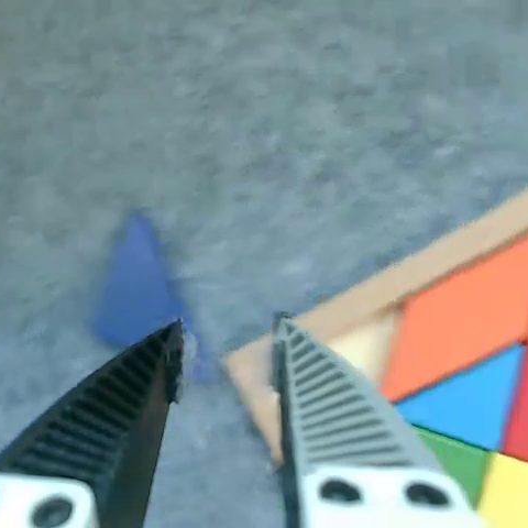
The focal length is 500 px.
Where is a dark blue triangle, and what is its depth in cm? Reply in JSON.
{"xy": [140, 303], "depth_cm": 17.4}
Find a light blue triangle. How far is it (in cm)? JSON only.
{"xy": [465, 407], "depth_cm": 15.7}
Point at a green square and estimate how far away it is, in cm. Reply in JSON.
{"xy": [462, 461], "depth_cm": 15.5}
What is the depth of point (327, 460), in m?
0.081
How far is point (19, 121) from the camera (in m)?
0.195
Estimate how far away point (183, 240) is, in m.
0.183
